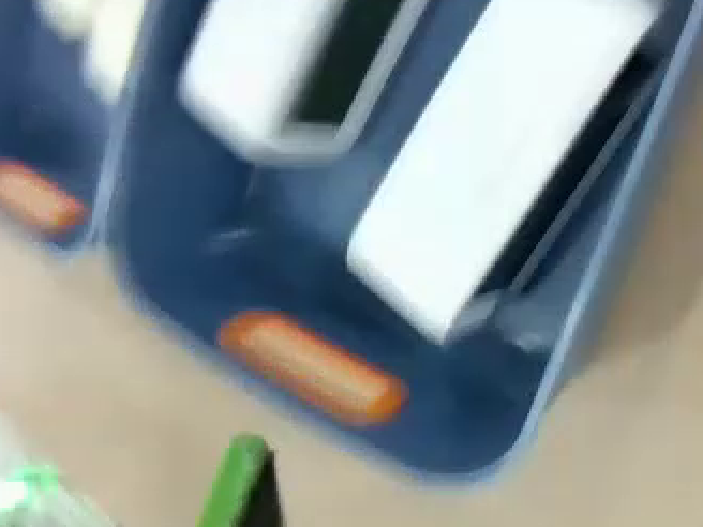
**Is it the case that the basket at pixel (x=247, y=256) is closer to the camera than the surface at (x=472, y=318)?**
no

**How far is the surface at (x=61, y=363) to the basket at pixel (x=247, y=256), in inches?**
about 8.8 in

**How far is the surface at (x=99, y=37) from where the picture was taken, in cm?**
about 38.7 cm

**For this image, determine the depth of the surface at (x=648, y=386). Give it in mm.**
about 308 mm

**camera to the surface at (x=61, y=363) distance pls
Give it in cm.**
about 54.0 cm

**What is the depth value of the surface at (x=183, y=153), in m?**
about 0.351 m

